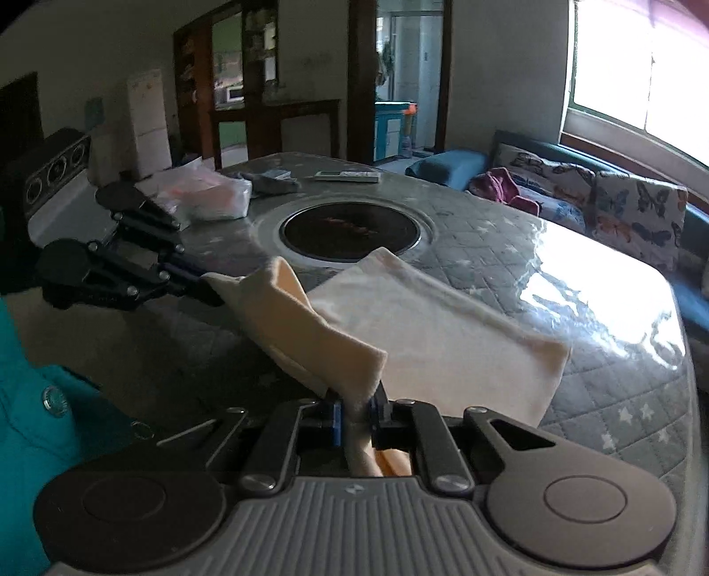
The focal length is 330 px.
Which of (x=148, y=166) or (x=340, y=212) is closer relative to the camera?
(x=340, y=212)

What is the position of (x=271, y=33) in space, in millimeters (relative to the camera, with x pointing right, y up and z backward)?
(-839, 2814, -2387)

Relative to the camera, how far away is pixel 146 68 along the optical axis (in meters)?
2.801

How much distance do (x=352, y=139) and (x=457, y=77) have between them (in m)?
1.070

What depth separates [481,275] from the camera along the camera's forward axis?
1.437ft

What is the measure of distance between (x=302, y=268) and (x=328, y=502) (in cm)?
41.1

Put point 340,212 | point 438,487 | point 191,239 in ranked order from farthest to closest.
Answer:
1. point 340,212
2. point 191,239
3. point 438,487

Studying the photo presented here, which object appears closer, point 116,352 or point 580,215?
point 116,352

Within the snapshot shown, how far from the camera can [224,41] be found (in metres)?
3.246

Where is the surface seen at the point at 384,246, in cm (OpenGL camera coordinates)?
(4.8, 9.8, -50.6)

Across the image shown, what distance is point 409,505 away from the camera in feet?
0.167

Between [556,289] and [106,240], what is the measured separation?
0.535 meters

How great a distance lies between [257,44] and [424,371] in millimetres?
3708

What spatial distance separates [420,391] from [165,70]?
5.196 metres

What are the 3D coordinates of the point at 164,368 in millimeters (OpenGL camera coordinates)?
(-198, -62, -299)

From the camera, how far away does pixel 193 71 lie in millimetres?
3190

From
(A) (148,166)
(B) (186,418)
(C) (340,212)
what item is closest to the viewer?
(B) (186,418)

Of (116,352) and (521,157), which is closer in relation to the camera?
(116,352)

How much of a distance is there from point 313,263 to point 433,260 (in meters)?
0.174

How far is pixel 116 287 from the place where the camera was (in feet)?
0.604

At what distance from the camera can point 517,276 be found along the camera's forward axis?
0.441 meters

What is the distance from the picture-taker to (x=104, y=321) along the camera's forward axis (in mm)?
351

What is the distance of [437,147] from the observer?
82.26 inches
